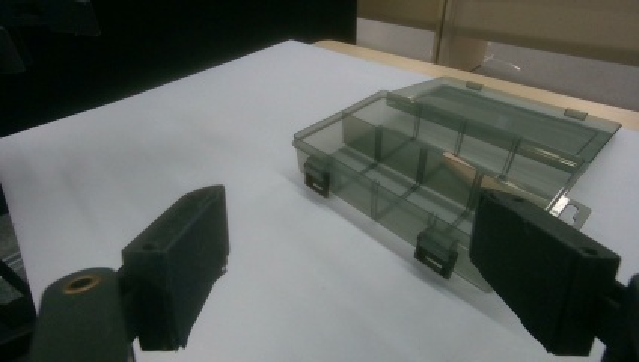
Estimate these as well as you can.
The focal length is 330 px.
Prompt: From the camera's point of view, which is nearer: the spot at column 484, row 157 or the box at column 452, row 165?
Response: the box at column 452, row 165

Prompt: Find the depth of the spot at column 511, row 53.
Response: 2.135 m

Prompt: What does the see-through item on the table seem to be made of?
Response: Clear, grey-tinted plastic

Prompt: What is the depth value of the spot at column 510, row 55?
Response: 2.122 m

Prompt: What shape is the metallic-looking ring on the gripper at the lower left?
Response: Round

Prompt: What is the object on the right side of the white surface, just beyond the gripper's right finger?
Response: An open compartment organizer box

